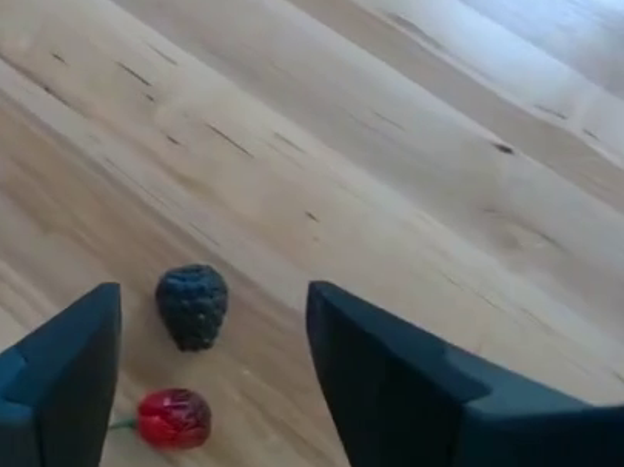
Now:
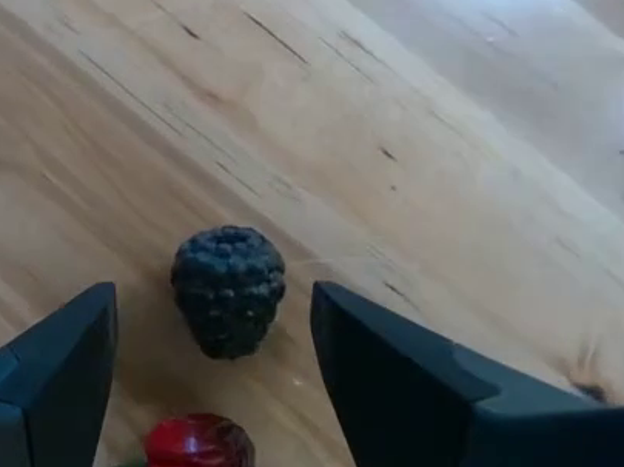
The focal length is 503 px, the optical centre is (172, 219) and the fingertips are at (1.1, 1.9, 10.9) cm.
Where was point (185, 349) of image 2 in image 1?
[165, 345]
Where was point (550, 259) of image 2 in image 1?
[435, 286]
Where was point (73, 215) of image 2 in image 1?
[96, 258]
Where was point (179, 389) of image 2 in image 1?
[161, 372]
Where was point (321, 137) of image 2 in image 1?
[263, 205]
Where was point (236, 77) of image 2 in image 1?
[203, 167]
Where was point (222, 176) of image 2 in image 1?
[193, 232]
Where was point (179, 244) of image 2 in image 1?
[160, 276]
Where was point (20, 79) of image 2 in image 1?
[63, 174]
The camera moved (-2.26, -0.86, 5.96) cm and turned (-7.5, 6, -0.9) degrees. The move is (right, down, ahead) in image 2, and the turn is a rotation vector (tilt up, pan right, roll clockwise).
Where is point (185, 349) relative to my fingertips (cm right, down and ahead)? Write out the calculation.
Same point in image 1: (165, 345)
Lens distortion: small
Without the rotation = (165, 345) rotated by (7.5, -6, 0.9) degrees = (111, 277)
Disparity in x = 111 - 185 = -74 px
Pixels from centre = 111 - 172 = -61 px
Depth = (focal length * move right - pixels from centre * move ahead) / disparity = (503 * (-2.26) - (-61) * 5.96) / (-74) = (-1136.78 - (-363.56)) / (-74) = -773.22 / (-74) = 10.4 cm
Right of the camera = (x - centre x) * depth / focal length = (185 - 172) * 10.4 / 503 = 0.3 cm
Down from the camera = (y - centre y) * depth / focal length = (349 - 219) * 10.4 / 503 = 2.7 cm
Offset = (right, down, depth) - fingertips = (0.3, 2.7, 10.4) - (1.1, 1.9, 10.9) = (-0.8, 0.8, -0.5) cm
Would the fingertips close on that exact spot? yes
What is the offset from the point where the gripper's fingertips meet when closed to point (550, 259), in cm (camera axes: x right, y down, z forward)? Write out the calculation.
Same point in image 1: (435, 286)
Lens distortion: small
Without the rotation = (435, 286) rotated by (7.5, -6, 0.9) degrees = (369, 222)
Disparity in x = 369 - 550 = -181 px
Pixels from centre = 369 - 172 = 197 px
Depth = (focal length * move right - pixels from centre * move ahead) / disparity = (503 * (-2.26) - 197 * 5.96) / (-181) = (-1136.78 - 1174.12) / (-181) = -2310.9 / (-181) = 12.8 cm
Right of the camera ~ 9.8 cm
Down from the camera ~ 1.0 cm
Offset = (right, down, depth) - fingertips = (9.8, 1.0, 12.8) - (1.1, 1.9, 10.9) = (8.7, -0.9, 1.9) cm
Would the fingertips close on that exact spot? no
